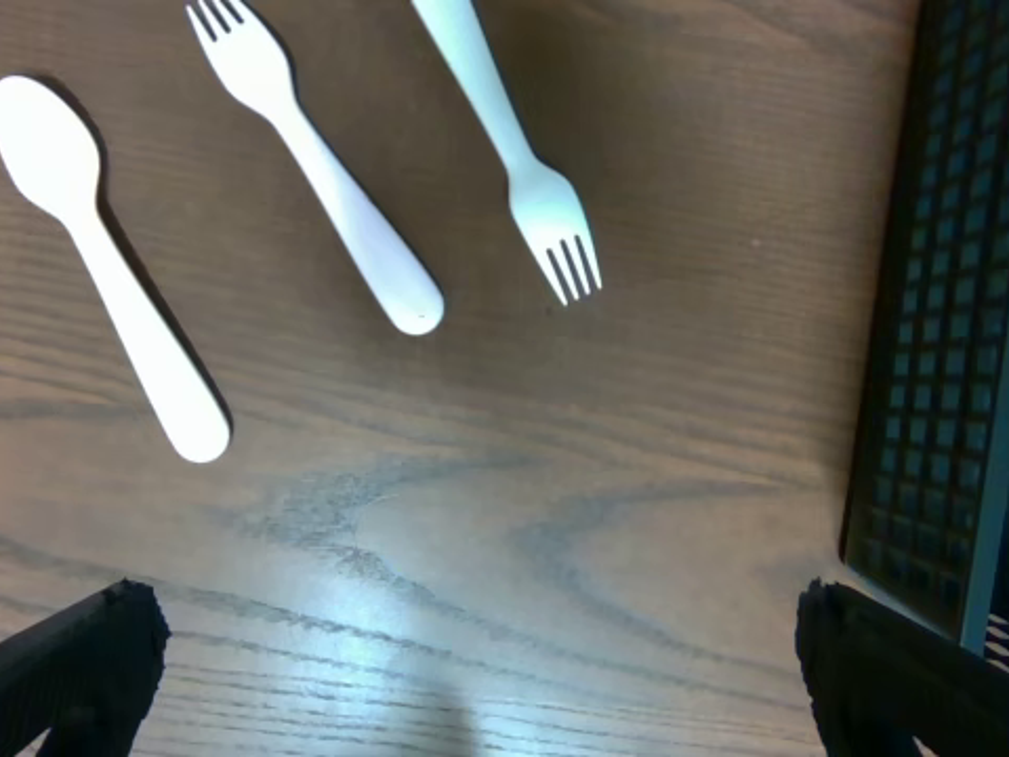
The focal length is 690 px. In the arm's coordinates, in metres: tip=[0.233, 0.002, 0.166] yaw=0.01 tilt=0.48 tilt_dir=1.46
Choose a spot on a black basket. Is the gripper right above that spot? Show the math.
Black basket: pixel (995, 516)
Where the gripper would land: (443, 475)
Offset right in the image ≈ 0.161 m
Offset up in the image ≈ -0.003 m
Image right, in the arm's axes = (cos(yaw), sin(yaw)) = (cos(0.01), sin(0.01)) = (1.000, 0.010)
Image up, in the arm's axes = (-sin(yaw), cos(yaw)) = (-0.010, 1.000)
Move = offset right × image right + offset up × image up = 0.161 × (1.000, 0.010) + (-0.003) × (-0.010, 1.000) = (0.161, -0.001) m
Goal = tip + move = (0.233, 0.002) + (0.161, -0.001) = (0.394, 0.001) m
Distance to move = √(0.161² + (-0.001)²) = 0.161 m
Lined up (within 0.02 m)? 0.161 ≥ 0.02, so no
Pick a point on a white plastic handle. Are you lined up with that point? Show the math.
White plastic handle: pixel (190, 413)
Where the gripper would land: (443, 475)
Offset right in the image ≈ -0.100 m
Offset up in the image ≈ 0.023 m
Image right, in the arm's axes = (cos(yaw), sin(yaw)) = (cos(0.01), sin(0.01)) = (1.000, 0.010)
Image up, in the arm's axes = (-sin(yaw), cos(yaw)) = (-0.010, 1.000)
Move = offset right × image right + offset up × image up = -0.100 × (1.000, 0.010) + 0.023 × (-0.010, 1.000) = (-0.100, 0.022) m
Goal = tip + move = (0.233, 0.002) + (-0.100, 0.022) = (0.133, 0.024) m
Distance to move = √((-0.100)² + 0.022²) = 0.102 m
Lined up (within 0.02 m)? 0.102 ≥ 0.02, so no
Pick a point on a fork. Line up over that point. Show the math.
Fork: pixel (242, 49)
Where the gripper would land: (443, 475)
Offset right in the image ≈ -0.080 m
Offset up in the image ≈ 0.165 m
Image right, in the arm's axes = (cos(yaw), sin(yaw)) = (cos(0.01), sin(0.01)) = (1.000, 0.010)
Image up, in the arm's axes = (-sin(yaw), cos(yaw)) = (-0.010, 1.000)
Move = offset right × image right + offset up × image up = -0.080 × (1.000, 0.010) + 0.165 × (-0.010, 1.000) = (-0.082, 0.164) m
Goal = tip + move = (0.233, 0.002) + (-0.082, 0.164) = (0.151, 0.166) m
Distance to move = √((-0.082)² + 0.164²) = 0.183 m
Lined up to begin with (within 0.02 m)? 0.183 ≥ 0.02, so no
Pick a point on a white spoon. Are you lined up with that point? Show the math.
White spoon: pixel (45, 144)
Where the gripper would land: (443, 475)
Offset right in the image ≈ -0.156 m
Offset up in the image ≈ 0.127 m
Image right, in the arm's axes = (cos(yaw), sin(yaw)) = (cos(0.01), sin(0.01)) = (1.000, 0.010)
Image up, in the arm's axes = (-sin(yaw), cos(yaw)) = (-0.010, 1.000)
Move = offset right × image right + offset up × image up = -0.156 × (1.000, 0.010) + 0.127 × (-0.010, 1.000) = (-0.157, 0.125) m
Goal = tip + move = (0.233, 0.002) + (-0.157, 0.125) = (0.076, 0.127) m
Distance to move = √((-0.157)² + 0.125²) = 0.201 m
Lined up (within 0.02 m)? 0.201 ≥ 0.02, so no
